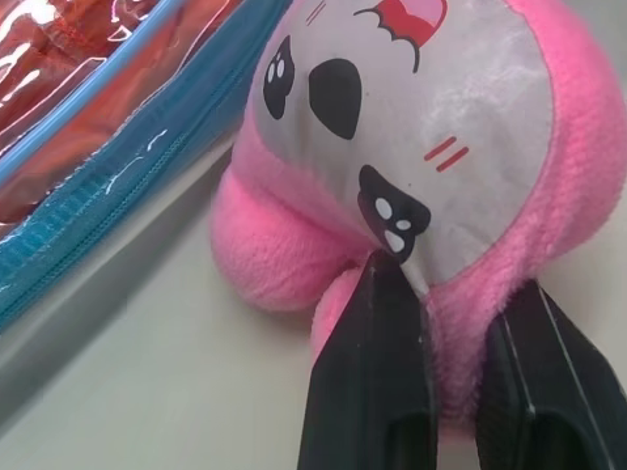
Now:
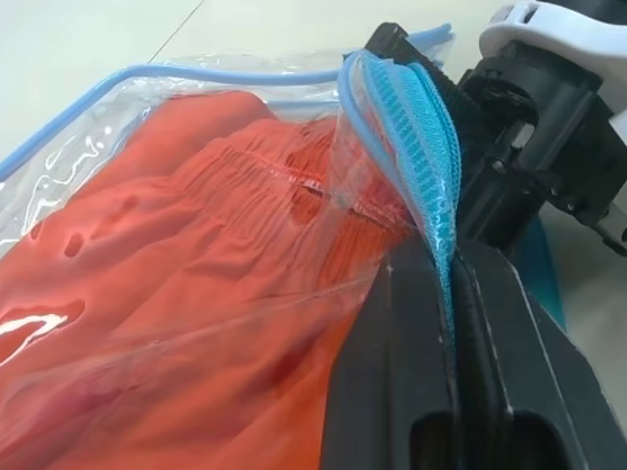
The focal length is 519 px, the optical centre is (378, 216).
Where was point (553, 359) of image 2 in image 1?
on the gripper
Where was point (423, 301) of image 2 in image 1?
on the gripper
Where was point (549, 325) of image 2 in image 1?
on the gripper
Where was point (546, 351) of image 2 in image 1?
on the gripper
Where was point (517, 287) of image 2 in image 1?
on the gripper
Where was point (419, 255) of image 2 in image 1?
on the gripper
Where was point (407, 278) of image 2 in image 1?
on the gripper
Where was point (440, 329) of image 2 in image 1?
on the gripper
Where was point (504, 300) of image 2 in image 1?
on the gripper
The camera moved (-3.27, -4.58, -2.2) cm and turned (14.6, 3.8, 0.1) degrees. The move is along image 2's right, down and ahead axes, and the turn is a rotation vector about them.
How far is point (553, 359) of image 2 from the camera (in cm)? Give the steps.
Same point in image 1: it moves with the camera, so can't triangulate
Depth by eye ~ 6.3 cm
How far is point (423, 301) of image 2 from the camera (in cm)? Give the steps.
Same point in image 1: it moves with the camera, so can't triangulate
Depth by eye ~ 6.9 cm
